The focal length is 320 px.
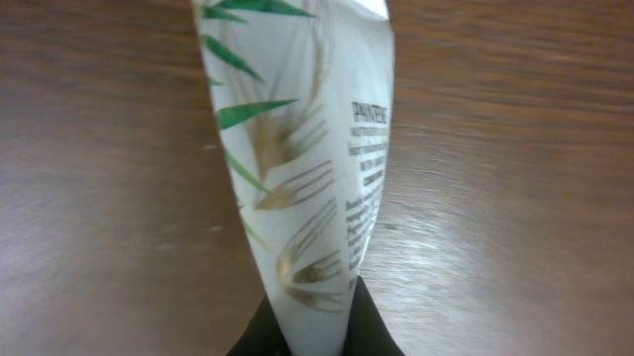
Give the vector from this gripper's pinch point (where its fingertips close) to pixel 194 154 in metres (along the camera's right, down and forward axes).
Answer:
(-0.046, -0.043, 0.029)

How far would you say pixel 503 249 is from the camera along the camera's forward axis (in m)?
0.15

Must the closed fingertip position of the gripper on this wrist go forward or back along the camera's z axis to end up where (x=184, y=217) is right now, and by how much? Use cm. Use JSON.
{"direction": "forward", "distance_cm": 3.9}

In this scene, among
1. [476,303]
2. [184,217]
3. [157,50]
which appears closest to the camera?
[157,50]

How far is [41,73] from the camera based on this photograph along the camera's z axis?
0.11 metres

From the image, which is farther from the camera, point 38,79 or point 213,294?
point 213,294

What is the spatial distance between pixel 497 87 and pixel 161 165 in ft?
0.44

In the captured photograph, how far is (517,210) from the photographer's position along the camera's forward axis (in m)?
0.14

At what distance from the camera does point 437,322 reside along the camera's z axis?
0.542 ft

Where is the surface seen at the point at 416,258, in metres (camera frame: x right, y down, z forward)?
(0.048, 0.038, 0.149)

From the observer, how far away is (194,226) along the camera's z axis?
0.14m

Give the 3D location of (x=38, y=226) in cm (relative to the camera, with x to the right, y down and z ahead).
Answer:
(-11.4, 2.1, 13.2)

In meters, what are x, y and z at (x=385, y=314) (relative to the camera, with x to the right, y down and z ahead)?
(0.036, 0.070, 0.161)

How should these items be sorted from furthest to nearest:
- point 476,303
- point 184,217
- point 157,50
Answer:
point 476,303, point 184,217, point 157,50

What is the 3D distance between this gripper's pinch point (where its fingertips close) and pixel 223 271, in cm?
6.5

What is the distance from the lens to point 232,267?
145mm

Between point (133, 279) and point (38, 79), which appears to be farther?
point (133, 279)

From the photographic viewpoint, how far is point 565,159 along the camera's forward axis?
5.29 inches

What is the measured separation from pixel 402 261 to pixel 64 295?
156mm

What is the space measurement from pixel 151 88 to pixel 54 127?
4.0 cm

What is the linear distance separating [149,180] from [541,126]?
0.520 ft

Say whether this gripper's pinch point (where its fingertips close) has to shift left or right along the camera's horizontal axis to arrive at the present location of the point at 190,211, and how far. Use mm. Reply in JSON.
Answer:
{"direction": "left", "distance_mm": 51}

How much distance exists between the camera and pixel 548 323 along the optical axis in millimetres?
170

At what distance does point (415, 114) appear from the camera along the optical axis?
12.4cm

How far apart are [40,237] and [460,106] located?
0.589 feet

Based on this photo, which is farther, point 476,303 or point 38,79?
point 476,303

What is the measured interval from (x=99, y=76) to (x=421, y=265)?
0.15 meters
